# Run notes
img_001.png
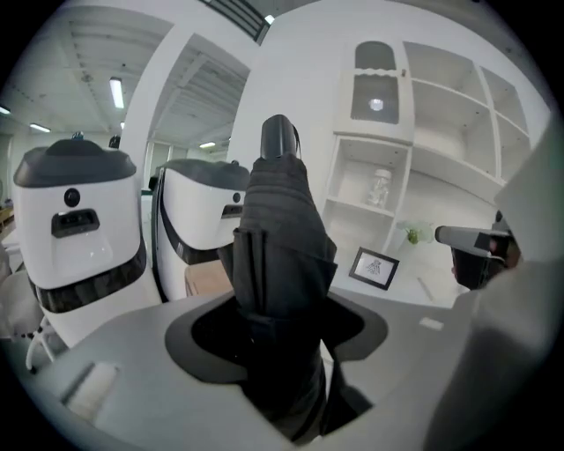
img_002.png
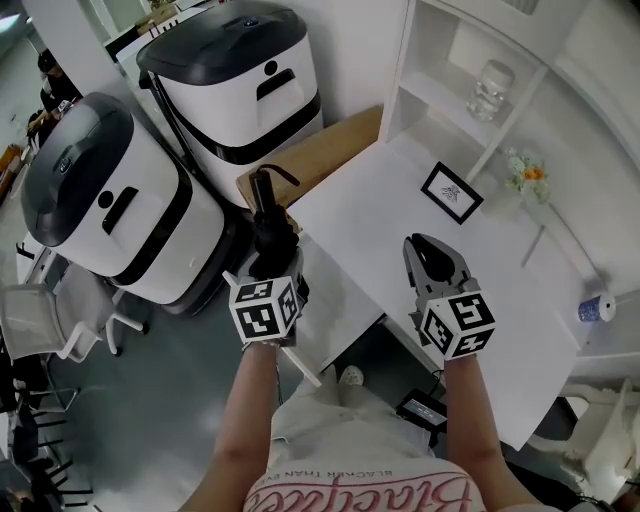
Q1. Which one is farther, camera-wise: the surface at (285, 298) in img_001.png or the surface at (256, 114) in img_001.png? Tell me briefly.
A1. The surface at (256, 114) in img_001.png is more distant.

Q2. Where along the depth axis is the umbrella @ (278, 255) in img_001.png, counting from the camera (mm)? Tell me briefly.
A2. Somewhere near 67 mm.

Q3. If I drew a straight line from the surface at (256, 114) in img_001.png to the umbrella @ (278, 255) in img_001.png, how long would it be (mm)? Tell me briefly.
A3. That's roughly 1394 mm.

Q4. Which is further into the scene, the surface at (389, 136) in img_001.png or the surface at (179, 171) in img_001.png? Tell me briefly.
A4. The surface at (179, 171) in img_001.png sits farther back.

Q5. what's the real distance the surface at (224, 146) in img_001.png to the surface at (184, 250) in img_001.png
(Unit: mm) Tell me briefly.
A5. I get 4882 mm.

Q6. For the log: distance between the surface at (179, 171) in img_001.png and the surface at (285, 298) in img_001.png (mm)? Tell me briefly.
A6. Somewhere around 661 mm.

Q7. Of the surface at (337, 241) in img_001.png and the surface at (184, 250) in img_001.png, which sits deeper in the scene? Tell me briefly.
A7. The surface at (337, 241) in img_001.png.

